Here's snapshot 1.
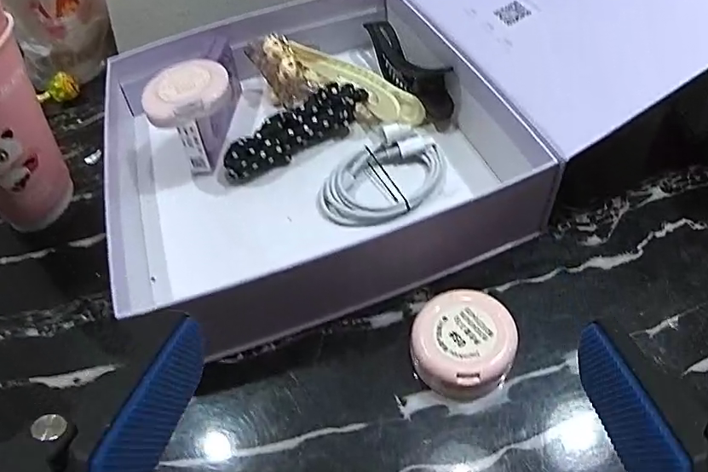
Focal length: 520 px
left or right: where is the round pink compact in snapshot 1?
right
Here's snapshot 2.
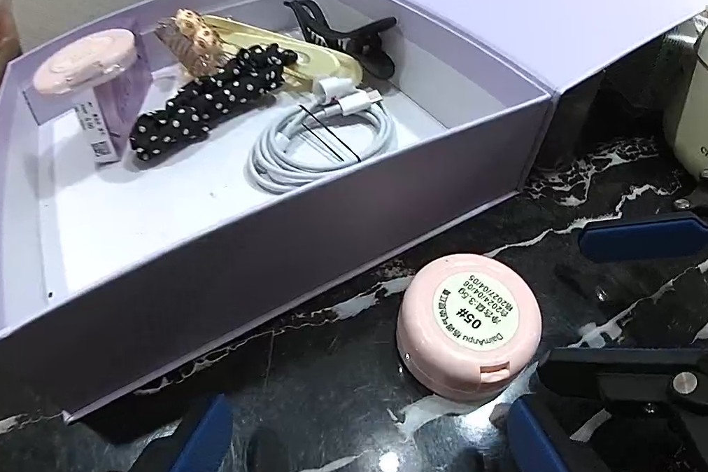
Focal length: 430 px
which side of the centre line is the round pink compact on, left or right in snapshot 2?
right
